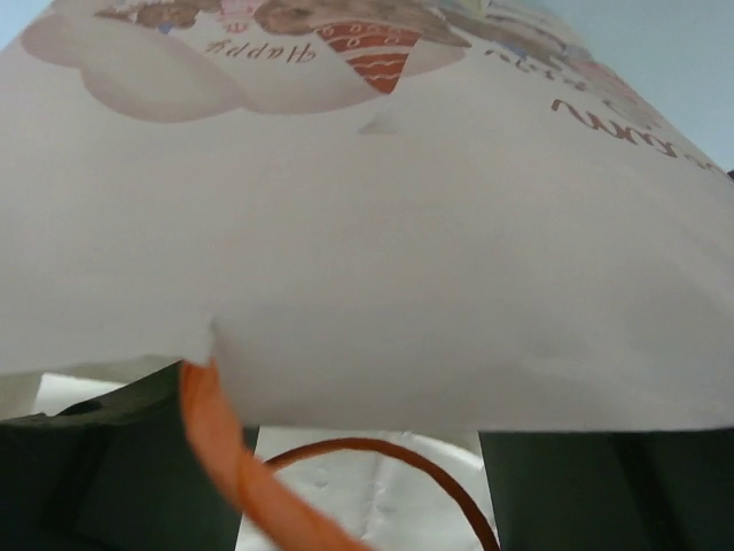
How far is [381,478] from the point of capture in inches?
14.32

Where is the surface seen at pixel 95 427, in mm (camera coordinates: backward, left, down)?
(-62, 38, 22)

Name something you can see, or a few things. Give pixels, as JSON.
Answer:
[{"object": "orange handle", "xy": [218, 448]}]

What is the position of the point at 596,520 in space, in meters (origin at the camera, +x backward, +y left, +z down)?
(-0.065, -0.035, 0.038)

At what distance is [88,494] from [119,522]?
11 mm

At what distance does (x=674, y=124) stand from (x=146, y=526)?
12.68 inches

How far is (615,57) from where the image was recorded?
0.262 metres

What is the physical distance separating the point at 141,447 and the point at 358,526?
34.5cm

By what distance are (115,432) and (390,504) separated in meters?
0.348

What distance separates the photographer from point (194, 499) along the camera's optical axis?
0.275 feet

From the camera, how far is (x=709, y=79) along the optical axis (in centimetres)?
24.8

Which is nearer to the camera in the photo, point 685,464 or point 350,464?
point 685,464

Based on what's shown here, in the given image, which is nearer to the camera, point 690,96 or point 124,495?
point 124,495

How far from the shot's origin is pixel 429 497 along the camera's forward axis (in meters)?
0.360

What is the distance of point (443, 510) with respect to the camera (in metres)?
0.360

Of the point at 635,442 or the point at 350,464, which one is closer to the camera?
the point at 635,442

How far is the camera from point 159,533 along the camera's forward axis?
0.243ft

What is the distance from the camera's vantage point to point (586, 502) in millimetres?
66
